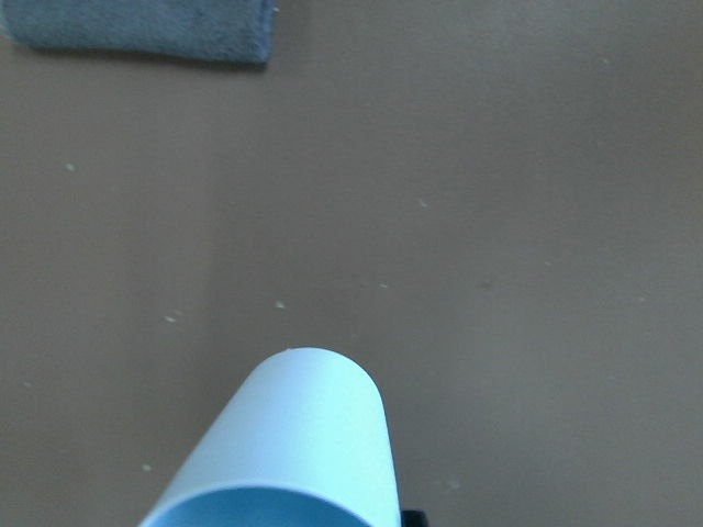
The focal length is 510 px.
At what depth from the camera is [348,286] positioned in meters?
0.228

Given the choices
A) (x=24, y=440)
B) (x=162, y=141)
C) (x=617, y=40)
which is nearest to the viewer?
(x=617, y=40)

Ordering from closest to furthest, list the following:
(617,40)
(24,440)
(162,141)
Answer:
(617,40)
(162,141)
(24,440)

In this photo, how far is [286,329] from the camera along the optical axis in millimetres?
234

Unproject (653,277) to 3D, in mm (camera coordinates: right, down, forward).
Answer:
(125, 6, 211)

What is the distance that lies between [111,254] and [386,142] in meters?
0.139

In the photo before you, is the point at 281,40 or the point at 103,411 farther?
the point at 103,411

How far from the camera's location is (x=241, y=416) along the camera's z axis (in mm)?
161

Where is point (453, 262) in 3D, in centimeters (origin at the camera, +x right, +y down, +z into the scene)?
(4.4, 0.0, 22.1)

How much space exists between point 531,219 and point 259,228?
0.119 m

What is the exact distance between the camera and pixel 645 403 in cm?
21.7

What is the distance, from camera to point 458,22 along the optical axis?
0.210m

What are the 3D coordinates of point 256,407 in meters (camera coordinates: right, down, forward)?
(-0.031, 0.047, 0.165)

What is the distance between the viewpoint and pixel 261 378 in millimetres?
187

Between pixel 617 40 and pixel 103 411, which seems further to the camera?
pixel 103 411

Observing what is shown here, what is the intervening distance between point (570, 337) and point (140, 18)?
227mm

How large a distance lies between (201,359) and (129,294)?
0.047m

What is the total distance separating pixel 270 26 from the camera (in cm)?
21.7

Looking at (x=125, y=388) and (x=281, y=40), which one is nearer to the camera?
(x=281, y=40)

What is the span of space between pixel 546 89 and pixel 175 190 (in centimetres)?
16.8

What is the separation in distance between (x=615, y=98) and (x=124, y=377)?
0.832ft

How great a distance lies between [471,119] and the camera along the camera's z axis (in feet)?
0.702

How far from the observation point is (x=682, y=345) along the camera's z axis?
213 mm
